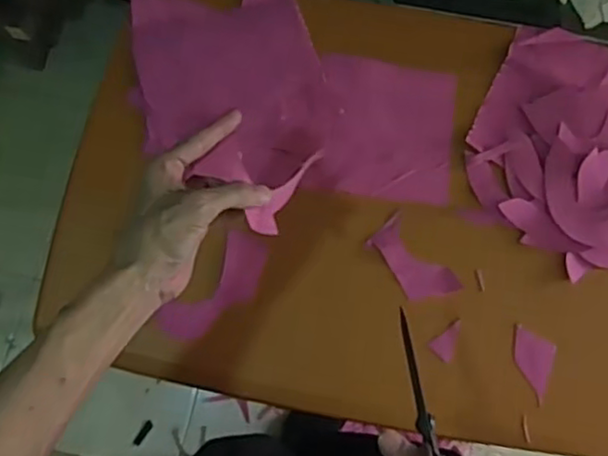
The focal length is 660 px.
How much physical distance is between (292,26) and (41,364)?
485 mm

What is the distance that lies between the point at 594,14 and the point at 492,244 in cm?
41.8

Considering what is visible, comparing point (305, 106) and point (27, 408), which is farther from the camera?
point (305, 106)

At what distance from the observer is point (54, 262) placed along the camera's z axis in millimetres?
723

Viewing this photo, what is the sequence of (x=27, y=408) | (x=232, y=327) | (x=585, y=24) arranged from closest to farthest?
(x=27, y=408)
(x=232, y=327)
(x=585, y=24)

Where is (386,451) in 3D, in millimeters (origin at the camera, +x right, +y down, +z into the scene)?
(60, 156, 496)

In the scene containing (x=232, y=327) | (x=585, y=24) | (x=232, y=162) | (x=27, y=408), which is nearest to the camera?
(x=27, y=408)

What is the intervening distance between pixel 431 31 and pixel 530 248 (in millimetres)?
296

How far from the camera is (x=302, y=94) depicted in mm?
752

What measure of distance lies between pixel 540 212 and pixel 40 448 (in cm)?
54.6

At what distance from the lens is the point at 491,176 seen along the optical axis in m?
0.74

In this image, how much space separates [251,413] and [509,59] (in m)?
0.91

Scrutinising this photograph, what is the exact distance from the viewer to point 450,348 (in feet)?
2.34

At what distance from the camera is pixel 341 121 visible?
2.485 feet

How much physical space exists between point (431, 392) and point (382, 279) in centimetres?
12.3

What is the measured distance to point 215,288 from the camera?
71.3 centimetres

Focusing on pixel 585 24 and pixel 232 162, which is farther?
pixel 585 24

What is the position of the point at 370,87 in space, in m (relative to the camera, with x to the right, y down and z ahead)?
(0.079, -0.170, 0.772)

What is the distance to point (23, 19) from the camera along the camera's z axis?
1318 millimetres

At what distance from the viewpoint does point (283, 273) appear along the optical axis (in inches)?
28.19

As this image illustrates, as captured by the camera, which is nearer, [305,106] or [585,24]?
[305,106]

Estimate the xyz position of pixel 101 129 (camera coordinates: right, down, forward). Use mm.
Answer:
(-231, -116, 753)

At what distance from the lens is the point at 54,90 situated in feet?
4.87
